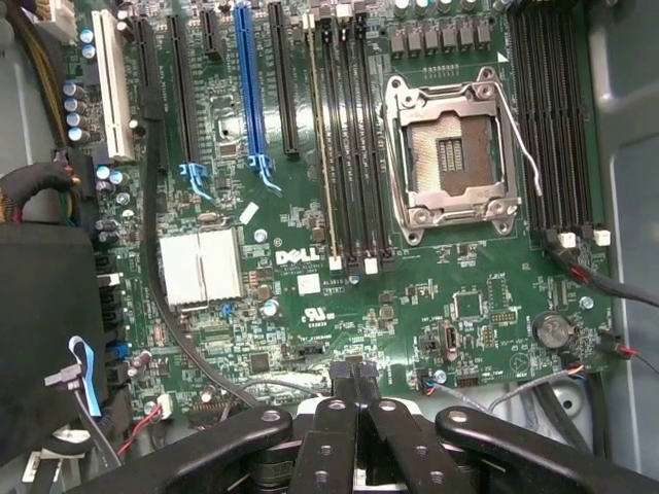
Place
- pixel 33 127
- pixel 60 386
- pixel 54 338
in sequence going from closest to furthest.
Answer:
1. pixel 60 386
2. pixel 54 338
3. pixel 33 127

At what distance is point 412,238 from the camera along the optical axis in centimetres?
25.0

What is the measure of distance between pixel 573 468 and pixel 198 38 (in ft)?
0.899

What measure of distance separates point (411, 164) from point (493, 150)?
0.051 meters

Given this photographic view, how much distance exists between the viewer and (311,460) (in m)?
0.080

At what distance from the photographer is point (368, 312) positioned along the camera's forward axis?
25.0 centimetres

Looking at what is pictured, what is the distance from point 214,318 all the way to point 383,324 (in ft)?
0.342

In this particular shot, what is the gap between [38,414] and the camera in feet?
0.577

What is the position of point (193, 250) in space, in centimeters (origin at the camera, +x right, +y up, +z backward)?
(-8.1, 0.1, -24.2)

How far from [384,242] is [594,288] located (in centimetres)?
11.4

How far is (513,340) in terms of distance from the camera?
25.0 centimetres

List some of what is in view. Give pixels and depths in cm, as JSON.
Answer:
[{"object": "board", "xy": [310, 258], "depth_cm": 24.9}]

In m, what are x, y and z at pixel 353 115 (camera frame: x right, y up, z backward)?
(0.015, 0.082, -0.244)

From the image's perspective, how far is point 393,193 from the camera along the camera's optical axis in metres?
0.246

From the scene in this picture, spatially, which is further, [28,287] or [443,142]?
[443,142]

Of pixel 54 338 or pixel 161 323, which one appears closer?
pixel 54 338

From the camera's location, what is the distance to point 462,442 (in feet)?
0.312

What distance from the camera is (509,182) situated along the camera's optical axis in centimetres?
24.4
